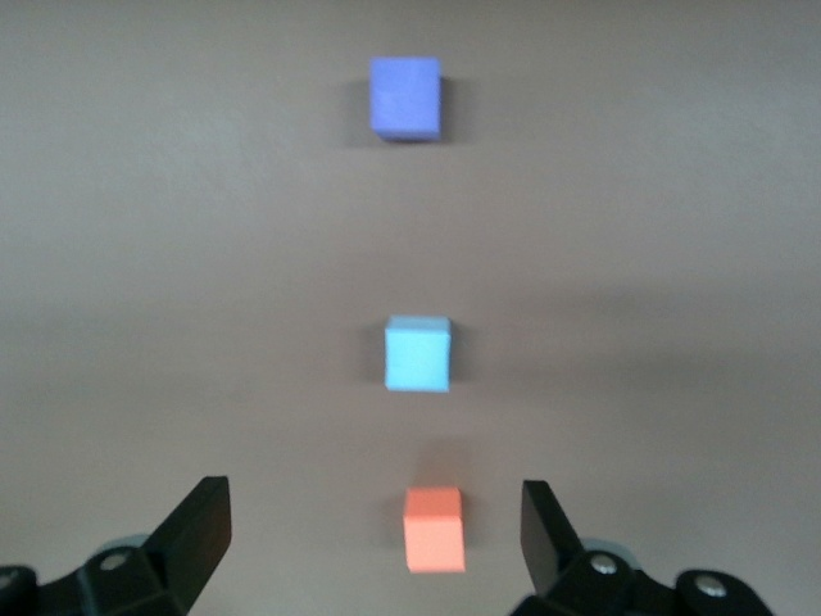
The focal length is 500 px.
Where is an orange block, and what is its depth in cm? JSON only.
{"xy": [434, 538], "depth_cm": 52.6}
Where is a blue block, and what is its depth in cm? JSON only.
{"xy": [406, 89], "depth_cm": 43.2}
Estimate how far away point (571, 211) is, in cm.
50.6
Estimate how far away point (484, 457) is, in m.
0.569
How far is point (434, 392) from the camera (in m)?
0.556
